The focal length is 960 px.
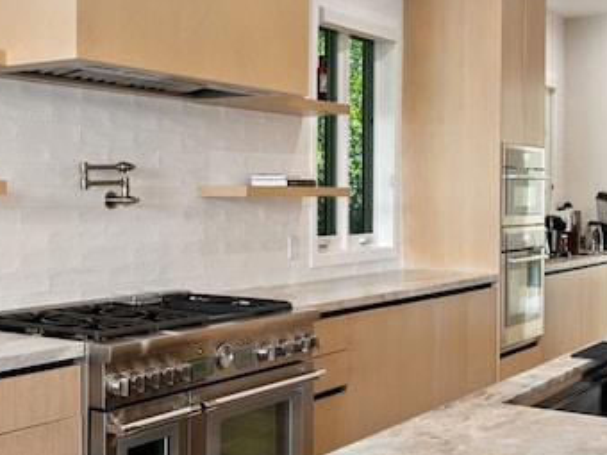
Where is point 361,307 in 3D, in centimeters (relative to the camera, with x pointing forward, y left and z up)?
(417, -25, -34)

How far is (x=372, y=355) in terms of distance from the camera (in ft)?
14.0

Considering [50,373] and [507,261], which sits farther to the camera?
[507,261]

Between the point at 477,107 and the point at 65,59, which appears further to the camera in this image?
the point at 477,107

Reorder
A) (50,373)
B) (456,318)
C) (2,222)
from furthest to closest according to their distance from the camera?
(456,318) > (2,222) > (50,373)

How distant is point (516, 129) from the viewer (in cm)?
570

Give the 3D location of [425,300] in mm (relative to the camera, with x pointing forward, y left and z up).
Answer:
(4742, -591, -356)

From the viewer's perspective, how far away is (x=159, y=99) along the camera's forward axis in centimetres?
388

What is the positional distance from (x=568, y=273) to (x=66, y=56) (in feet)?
15.2

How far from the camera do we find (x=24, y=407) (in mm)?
2560

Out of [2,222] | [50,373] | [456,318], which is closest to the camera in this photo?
[50,373]

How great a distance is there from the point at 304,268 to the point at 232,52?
5.12 ft

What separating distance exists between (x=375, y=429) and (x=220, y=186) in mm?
1293

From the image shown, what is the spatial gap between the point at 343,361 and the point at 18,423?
5.82 feet

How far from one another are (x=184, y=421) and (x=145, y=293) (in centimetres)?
91

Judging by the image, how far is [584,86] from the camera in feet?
26.4

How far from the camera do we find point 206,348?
3.11m

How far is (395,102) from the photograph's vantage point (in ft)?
18.7

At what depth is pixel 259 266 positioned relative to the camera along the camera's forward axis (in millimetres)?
4530

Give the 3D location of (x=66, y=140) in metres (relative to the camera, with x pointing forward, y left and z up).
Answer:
(3.47, 0.87, 0.32)

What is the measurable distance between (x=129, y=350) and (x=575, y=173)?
6.06m

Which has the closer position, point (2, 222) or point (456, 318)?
point (2, 222)

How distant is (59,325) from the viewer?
295 cm
